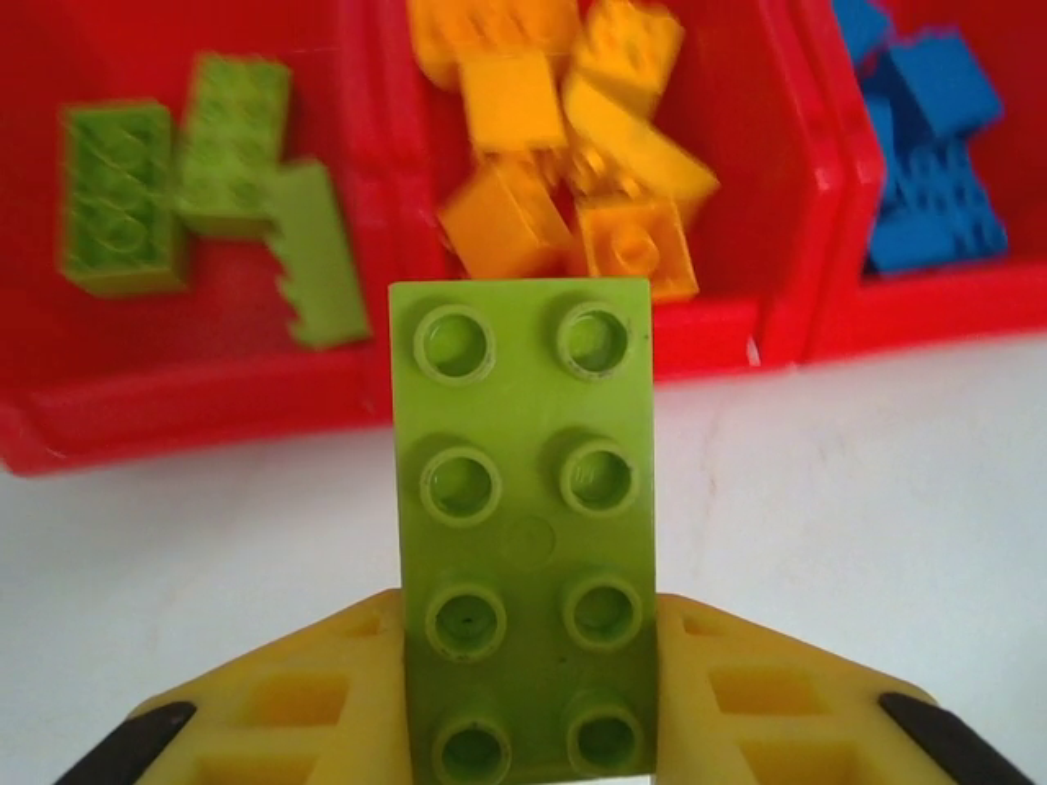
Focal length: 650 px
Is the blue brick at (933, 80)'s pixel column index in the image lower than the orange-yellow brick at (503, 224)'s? No.
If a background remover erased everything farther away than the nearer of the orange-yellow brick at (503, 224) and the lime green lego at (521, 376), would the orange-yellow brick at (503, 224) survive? No.
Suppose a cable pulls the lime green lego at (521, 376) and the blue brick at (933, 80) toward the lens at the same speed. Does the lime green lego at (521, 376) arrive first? Yes.
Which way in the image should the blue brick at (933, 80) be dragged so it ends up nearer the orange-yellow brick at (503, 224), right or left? Left.
